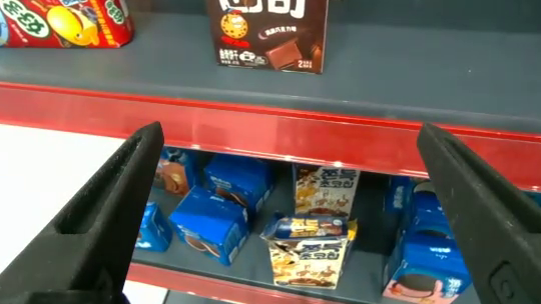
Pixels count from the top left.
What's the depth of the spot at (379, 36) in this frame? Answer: 0.290 meters
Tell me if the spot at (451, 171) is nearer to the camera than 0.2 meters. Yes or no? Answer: Yes
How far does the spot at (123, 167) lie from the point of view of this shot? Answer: 0.102 meters
